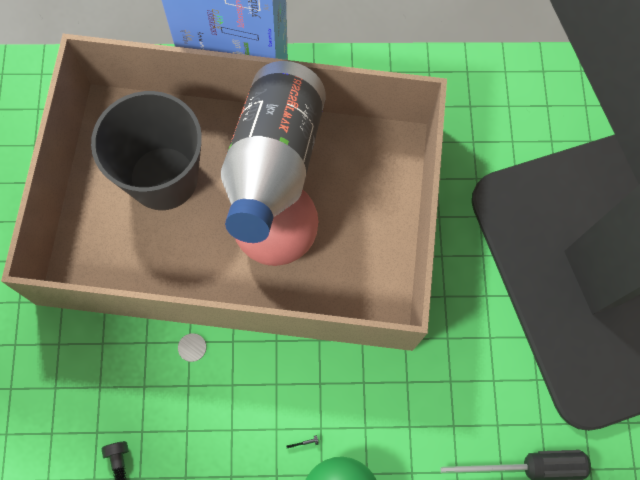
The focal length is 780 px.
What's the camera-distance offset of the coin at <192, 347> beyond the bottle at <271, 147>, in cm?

8.1 cm

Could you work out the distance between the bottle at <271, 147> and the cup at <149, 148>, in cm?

16.3 cm

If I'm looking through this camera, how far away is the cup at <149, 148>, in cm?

64.8 cm

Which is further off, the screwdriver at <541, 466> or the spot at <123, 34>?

the spot at <123, 34>

